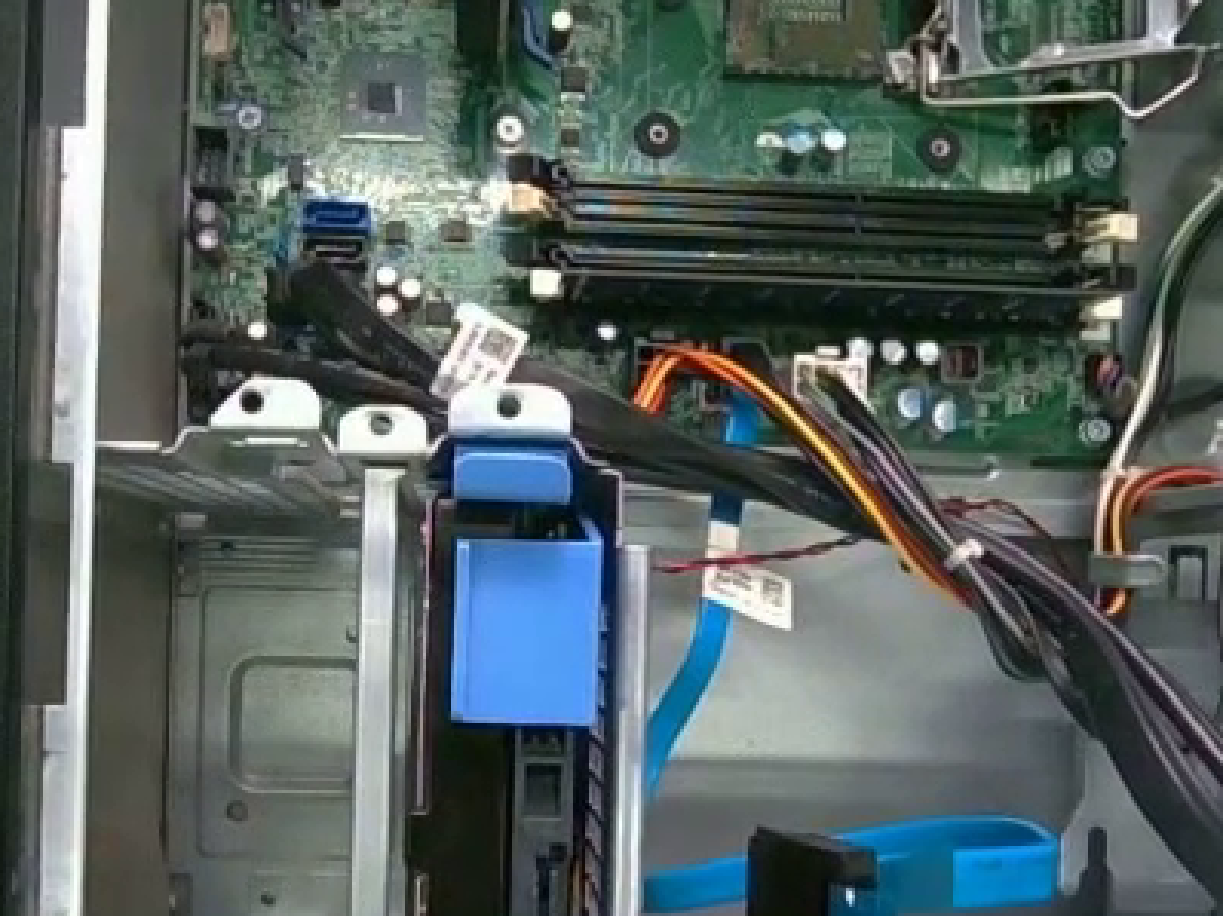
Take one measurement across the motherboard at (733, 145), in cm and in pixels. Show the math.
Actual size ≈ 24.5 cm
Edges: (188, 145), (1120, 145)
Apparent size = 1120 − 188 = 932 px
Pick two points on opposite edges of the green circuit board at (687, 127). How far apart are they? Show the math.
Actual size ≈ 24.4 cm
Edges: (198, 103), (1119, 149)
Apparent size = √((1119 − 198)² + (149 − 103)²) = 922 px
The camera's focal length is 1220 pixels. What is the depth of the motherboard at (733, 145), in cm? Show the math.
Depth = focal length × actual size / apparent size = 1220 × 24.5 / 932 = 32.1 cm
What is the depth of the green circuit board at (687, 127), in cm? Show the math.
Depth = focal length × actual size / apparent size = 1220 × 24.4 / 922 = 32.3 cm
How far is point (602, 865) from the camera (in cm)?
18.3
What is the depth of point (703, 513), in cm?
28.4
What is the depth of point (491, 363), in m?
0.243
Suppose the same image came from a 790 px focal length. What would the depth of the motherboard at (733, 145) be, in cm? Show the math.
Depth = focal length × actual size / apparent size = 790 × 24.5 / 932 = 20.8 cm
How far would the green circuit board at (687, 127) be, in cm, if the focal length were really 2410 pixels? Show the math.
Depth = focal length × actual size / apparent size = 2410 × 24.4 / 922 = 63.8 cm
